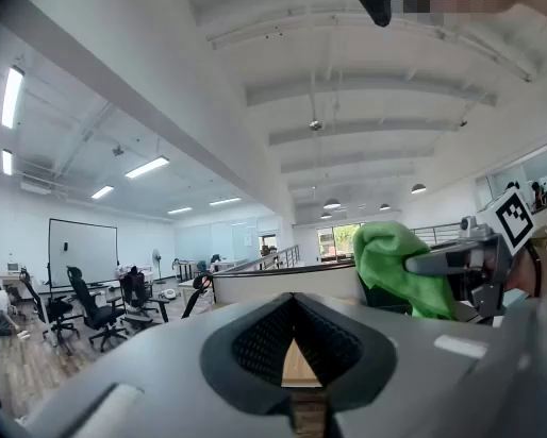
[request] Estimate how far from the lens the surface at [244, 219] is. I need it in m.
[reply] It's about 6.64 m away.
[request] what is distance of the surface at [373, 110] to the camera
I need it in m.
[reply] It's 2.85 m away.
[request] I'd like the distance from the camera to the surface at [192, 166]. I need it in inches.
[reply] The depth is 177 in.
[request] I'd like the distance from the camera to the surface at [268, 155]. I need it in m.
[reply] That's 3.97 m.
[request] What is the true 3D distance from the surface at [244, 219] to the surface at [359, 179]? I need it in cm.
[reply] Roughly 493 cm.
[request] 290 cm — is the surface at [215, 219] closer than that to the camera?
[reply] Nope.
